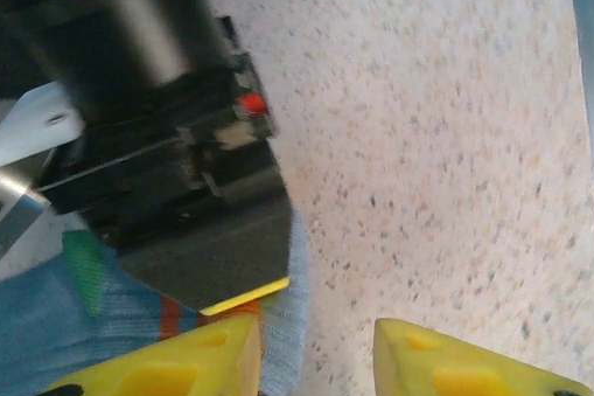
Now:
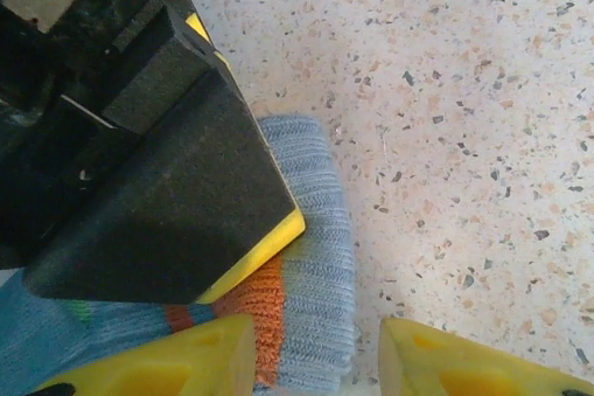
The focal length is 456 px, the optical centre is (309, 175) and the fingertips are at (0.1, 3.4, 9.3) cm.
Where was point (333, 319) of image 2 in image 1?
[293, 348]
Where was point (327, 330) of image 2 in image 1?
[289, 354]
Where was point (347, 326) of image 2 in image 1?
[299, 356]
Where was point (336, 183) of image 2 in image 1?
[305, 260]
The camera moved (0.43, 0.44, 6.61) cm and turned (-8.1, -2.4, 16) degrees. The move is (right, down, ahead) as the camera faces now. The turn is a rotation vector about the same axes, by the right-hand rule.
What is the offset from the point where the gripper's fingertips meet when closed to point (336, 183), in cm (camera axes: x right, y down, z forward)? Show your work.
Match in image 1: (305, 260)
Lens distortion: small
Corrected for the turn = (305, 260) rotated by (8.1, 2.4, -16) degrees = (338, 191)
Shift in y = 191 - 183 = 8 px, too small to triangulate
Depth by eye: about 14.4 cm
Right of the camera = (x - centre x) * depth / focal length = (336 - 309) * 14.4 / 456 = 0.9 cm
Down from the camera = (y - centre y) * depth / focal length = (183 - 175) * 14.4 / 456 = 0.3 cm
From the fingertips = (right, down, depth) - fingertips = (0.9, 0.3, 14.4) - (0.1, 3.4, 9.3) = (0.8, -3.1, 5.1) cm
Between the fingers? no
